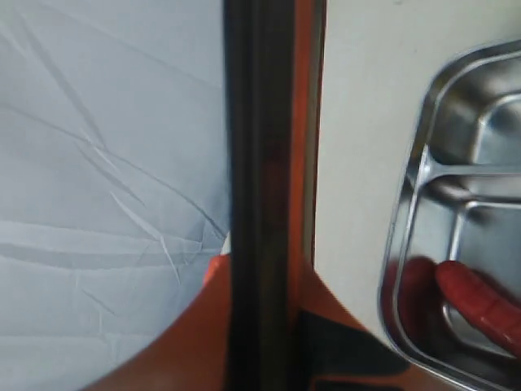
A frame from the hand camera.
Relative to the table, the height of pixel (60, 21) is 29cm.
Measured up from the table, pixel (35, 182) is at 25cm.
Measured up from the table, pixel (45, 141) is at 26cm.
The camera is 30cm above the table.
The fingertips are 22cm off the table.
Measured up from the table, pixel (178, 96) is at 12cm.
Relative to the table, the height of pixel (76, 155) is 22cm.
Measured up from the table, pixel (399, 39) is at 0cm.
